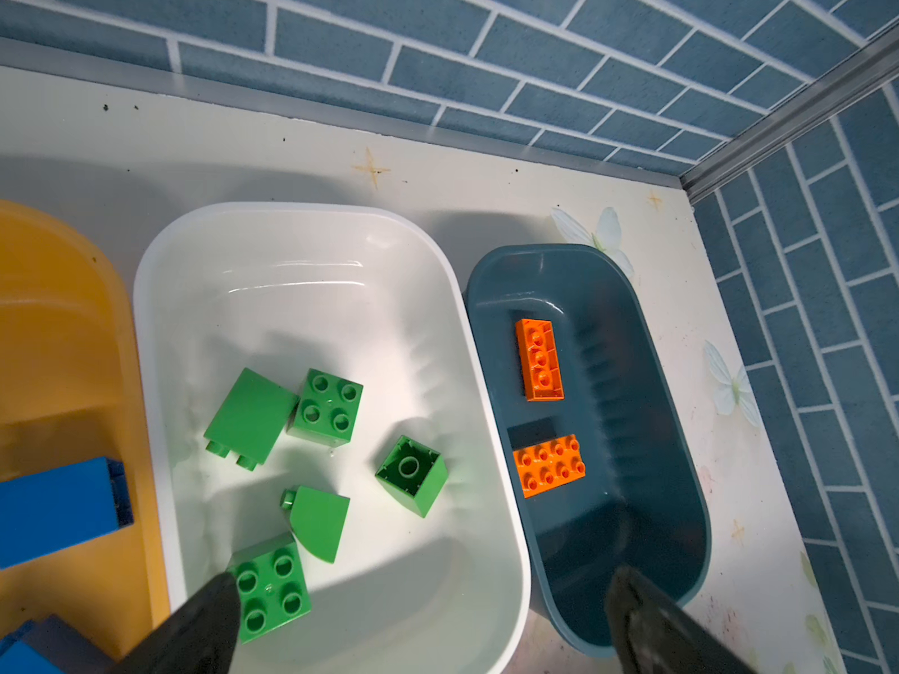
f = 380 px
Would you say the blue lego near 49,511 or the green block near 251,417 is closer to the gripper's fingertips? the green block
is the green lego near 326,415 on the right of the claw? no
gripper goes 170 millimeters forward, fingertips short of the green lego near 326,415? no
